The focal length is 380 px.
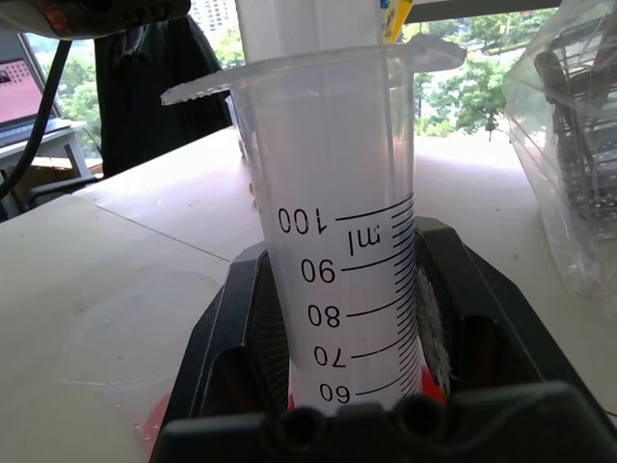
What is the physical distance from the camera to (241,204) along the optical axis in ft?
1.59

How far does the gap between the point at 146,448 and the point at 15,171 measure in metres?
0.17

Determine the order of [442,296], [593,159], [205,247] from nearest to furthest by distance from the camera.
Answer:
[442,296]
[593,159]
[205,247]

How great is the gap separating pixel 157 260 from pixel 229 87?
333mm

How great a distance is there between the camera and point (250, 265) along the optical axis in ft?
0.27

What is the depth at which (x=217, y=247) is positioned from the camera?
390mm

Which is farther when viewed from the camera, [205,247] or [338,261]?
[205,247]

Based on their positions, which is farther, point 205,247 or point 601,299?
point 205,247

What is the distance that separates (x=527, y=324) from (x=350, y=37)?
0.189 ft

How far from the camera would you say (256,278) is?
0.08 meters

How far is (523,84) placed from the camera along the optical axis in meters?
0.29

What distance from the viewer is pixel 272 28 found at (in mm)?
68

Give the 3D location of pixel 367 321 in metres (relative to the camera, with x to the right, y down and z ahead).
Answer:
(0.013, 0.019, 0.080)

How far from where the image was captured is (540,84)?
0.894ft

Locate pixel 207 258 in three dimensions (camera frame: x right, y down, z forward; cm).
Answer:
(-9.5, 2.7, 37.3)

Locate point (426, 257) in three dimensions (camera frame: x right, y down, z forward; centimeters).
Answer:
(2.4, 0.5, 7.6)

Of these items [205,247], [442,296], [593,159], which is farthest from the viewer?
[205,247]

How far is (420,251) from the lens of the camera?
0.262ft

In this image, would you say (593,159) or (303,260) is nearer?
(303,260)

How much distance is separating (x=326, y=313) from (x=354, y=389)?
0.02m

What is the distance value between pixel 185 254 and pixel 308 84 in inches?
13.45

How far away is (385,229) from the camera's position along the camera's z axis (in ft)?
0.24

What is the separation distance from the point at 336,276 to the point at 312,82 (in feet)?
0.12
